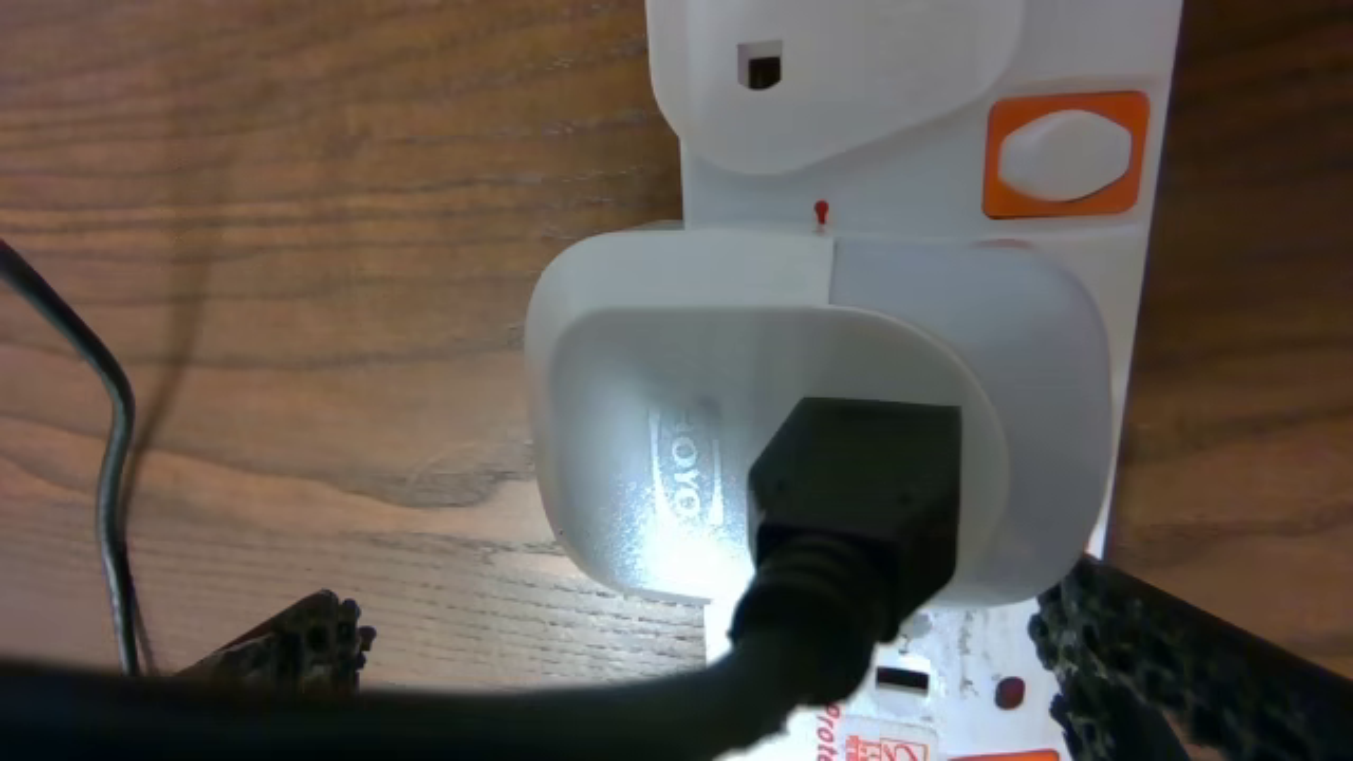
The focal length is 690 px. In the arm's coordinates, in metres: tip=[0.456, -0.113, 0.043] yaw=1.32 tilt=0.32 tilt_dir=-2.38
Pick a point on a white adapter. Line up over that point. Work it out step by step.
White adapter: pixel (899, 263)
Going straight down, the gripper lands at: (738, 481)
Gap right in the picture: about 0.026 m
Gap up in the picture: about 0.052 m
Picture right, in the arm's axes = (cos(yaw), sin(yaw)) = (cos(1.32), sin(1.32)) = (0.248, 0.969)
Picture up, in the arm's axes = (-sin(yaw), cos(yaw)) = (-0.969, 0.248)
Move = gap right * picture right + gap up * picture up = 0.026 * (0.248, 0.969) + 0.052 * (-0.969, 0.248) = (-0.044, 0.038) m
Target = tip + move = (0.456, -0.113) + (-0.044, 0.038) = (0.412, -0.075) m
Length of the move = sqrt((-0.044)^2 + 0.038^2) = 0.058 m
Lined up before the move (within 0.02 m)? 0.058 >= 0.02, so no
